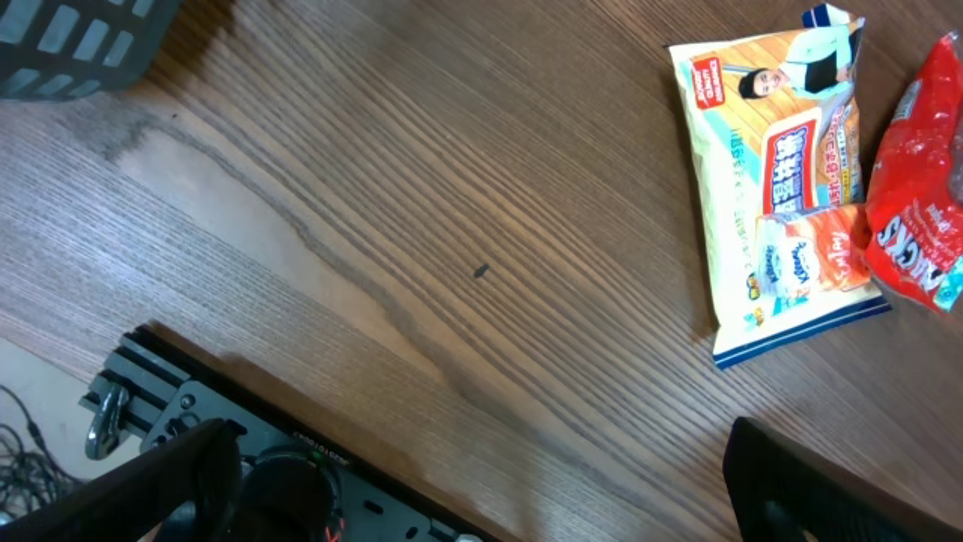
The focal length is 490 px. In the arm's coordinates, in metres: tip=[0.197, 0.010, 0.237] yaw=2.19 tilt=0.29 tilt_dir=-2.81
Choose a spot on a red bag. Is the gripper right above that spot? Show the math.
Red bag: at (914, 202)
Spot straight below the gripper: (450, 257)
Offset right in the image ≈ 0.286 m
Offset up in the image ≈ 0.043 m
Image right, in the arm's axes = (cos(yaw), sin(yaw)) = (cos(2.19), sin(2.19)) = (-0.580, 0.814)
Image up, in the arm's axes = (-sin(yaw), cos(yaw)) = (-0.814, -0.580)
Move = offset right × image right + offset up × image up = 0.286 × (-0.580, 0.814) + 0.043 × (-0.814, -0.580) = (-0.201, 0.208) m
Target = tip + move = (0.197, 0.010) + (-0.201, 0.208) = (-0.004, 0.218) m
Distance to move = √((-0.201)² + 0.208²) = 0.289 m
Lined up (within 0.02 m)? 0.289 ≥ 0.02, so no
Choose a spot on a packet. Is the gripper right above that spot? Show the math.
Packet: at (771, 107)
Spot straight below the gripper: (450, 257)
Offset right in the image ≈ 0.191 m
Offset up in the image ≈ 0.098 m
Image right, in the arm's axes = (cos(yaw), sin(yaw)) = (cos(2.19), sin(2.19)) = (-0.580, 0.814)
Image up, in the arm's axes = (-sin(yaw), cos(yaw)) = (-0.814, -0.580)
Move = offset right × image right + offset up × image up = 0.191 × (-0.580, 0.814) + 0.098 × (-0.814, -0.580) = (-0.191, 0.099) m
Target = tip + move = (0.197, 0.010) + (-0.191, 0.099) = (0.006, 0.109) m
Distance to move = √((-0.191)² + 0.099²) = 0.215 m
Lined up (within 0.02 m)? 0.215 ≥ 0.02, so no
